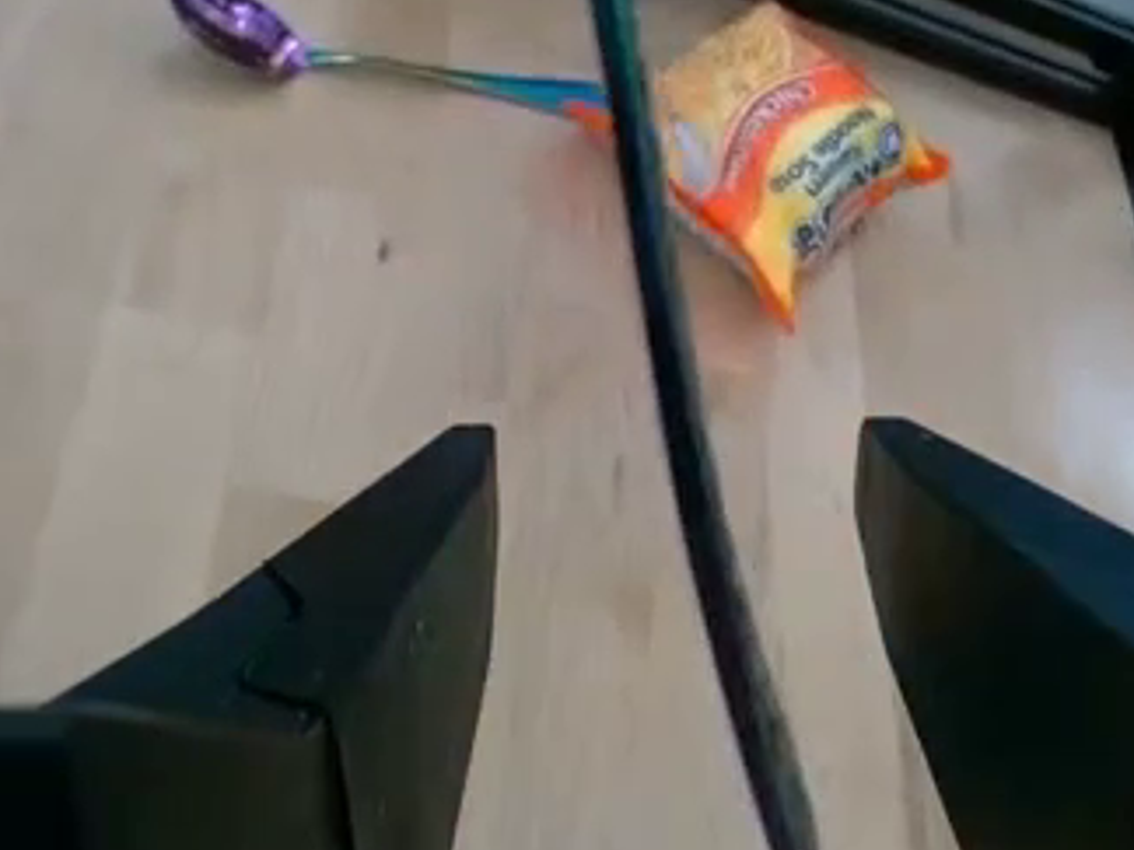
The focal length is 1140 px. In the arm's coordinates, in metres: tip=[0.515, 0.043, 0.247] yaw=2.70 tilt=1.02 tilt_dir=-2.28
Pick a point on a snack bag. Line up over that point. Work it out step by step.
Snack bag: at (792, 148)
Going straight down, the gripper lands at: (240, 831)
Offset right in the image ≈ 0.167 m
Offset up in the image ≈ 0.248 m
Image right, in the arm's axes = (cos(yaw), sin(yaw)) = (cos(2.70), sin(2.70)) = (-0.904, 0.427)
Image up, in the arm's axes = (-sin(yaw), cos(yaw)) = (-0.427, -0.904)
Move = offset right × image right + offset up × image up = 0.167 × (-0.904, 0.427) + 0.248 × (-0.427, -0.904) = (-0.257, -0.153) m
Target = tip + move = (0.515, 0.043) + (-0.257, -0.153) = (0.258, -0.110) m
Length of the move = √((-0.257)² + (-0.153)²) = 0.299 m
Already lined up (within 0.02 m)? 0.299 ≥ 0.02, so no
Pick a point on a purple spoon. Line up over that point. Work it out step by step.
Purple spoon: at (232, 22)
Going straight down, the gripper lands at: (240, 831)
Offset right in the image ≈ -0.049 m
Offset up in the image ≈ 0.247 m
Image right, in the arm's axes = (cos(yaw), sin(yaw)) = (cos(2.70), sin(2.70)) = (-0.904, 0.427)
Image up, in the arm's axes = (-sin(yaw), cos(yaw)) = (-0.427, -0.904)
Move = offset right × image right + offset up × image up = -0.049 × (-0.904, 0.427) + 0.247 × (-0.427, -0.904) = (-0.061, -0.244) m
Target = tip + move = (0.515, 0.043) + (-0.061, -0.244) = (0.454, -0.201) m
Length of the move = √((-0.061)² + (-0.244)²) = 0.252 m
Already lined up (within 0.02 m)? 0.252 ≥ 0.02, so no
